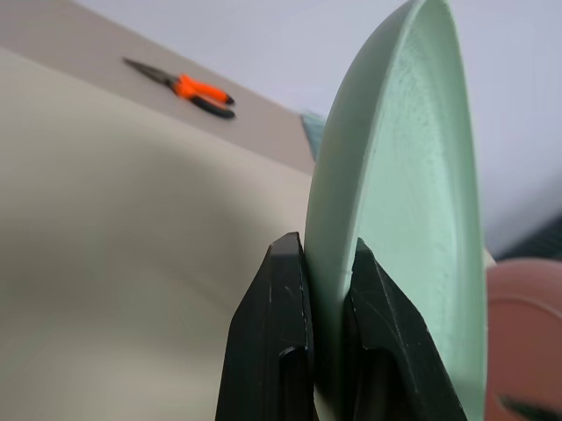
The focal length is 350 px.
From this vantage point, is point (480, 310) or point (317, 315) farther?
point (480, 310)

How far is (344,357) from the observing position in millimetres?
65

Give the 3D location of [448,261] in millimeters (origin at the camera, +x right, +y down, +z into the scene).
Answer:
(106, 32, 218)

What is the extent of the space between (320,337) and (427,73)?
5.79 inches

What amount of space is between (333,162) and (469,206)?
7.17 inches

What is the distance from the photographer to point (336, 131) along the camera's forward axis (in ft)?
0.25

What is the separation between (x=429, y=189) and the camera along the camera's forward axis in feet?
0.65

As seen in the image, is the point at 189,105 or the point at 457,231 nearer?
the point at 457,231

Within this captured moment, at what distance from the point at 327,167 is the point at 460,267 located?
18.6 cm

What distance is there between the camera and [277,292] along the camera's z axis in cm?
6.5

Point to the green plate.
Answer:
(395,220)

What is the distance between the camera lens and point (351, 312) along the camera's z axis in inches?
2.49

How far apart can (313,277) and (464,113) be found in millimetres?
168

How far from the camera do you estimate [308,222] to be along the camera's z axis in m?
0.08

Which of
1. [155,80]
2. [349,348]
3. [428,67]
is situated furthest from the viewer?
[155,80]

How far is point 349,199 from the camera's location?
68 millimetres

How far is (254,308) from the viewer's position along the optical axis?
64 millimetres

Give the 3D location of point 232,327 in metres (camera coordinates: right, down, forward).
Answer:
(-0.009, 0.021, 0.062)
